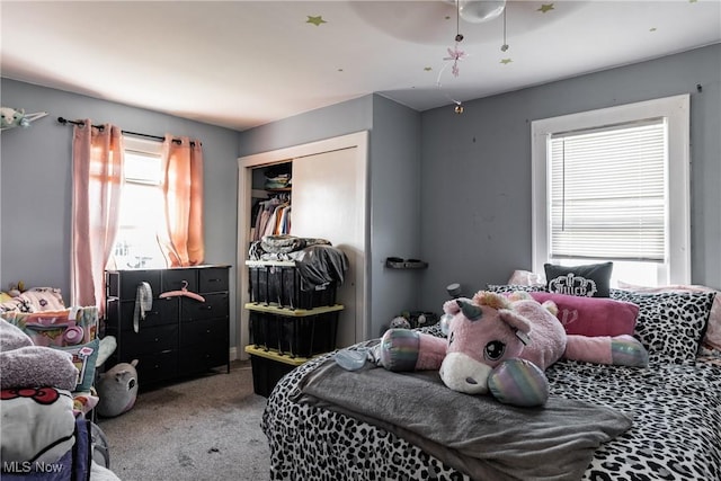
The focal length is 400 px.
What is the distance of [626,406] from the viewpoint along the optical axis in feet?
4.66

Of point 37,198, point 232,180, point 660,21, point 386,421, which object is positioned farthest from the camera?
point 232,180

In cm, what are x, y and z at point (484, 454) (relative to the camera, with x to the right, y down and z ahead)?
(36, 61, 114)

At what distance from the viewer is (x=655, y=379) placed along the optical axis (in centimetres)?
171

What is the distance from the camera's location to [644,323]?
2.07 metres

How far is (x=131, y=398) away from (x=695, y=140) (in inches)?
163

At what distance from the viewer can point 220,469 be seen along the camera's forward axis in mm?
2164

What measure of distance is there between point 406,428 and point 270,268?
7.20ft

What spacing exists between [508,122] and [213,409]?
319 centimetres

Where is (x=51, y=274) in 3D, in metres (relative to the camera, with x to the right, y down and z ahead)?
(-2.43, 0.27, 3.13)

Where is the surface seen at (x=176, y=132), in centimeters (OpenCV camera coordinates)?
(-183, -107, 394)

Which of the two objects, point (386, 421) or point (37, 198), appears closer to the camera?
point (386, 421)

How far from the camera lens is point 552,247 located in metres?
2.98

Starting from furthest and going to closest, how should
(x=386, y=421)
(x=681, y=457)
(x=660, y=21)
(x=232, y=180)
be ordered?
1. (x=232, y=180)
2. (x=660, y=21)
3. (x=386, y=421)
4. (x=681, y=457)

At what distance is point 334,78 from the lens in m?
2.97

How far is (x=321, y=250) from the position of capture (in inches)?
125

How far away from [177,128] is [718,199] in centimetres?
434

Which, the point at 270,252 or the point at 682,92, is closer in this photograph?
the point at 682,92

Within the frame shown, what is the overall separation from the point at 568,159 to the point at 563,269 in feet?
2.97

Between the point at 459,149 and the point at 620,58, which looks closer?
the point at 620,58

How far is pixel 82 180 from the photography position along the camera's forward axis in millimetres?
3244

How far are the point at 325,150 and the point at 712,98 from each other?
272 centimetres

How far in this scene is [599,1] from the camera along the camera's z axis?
1.98 m
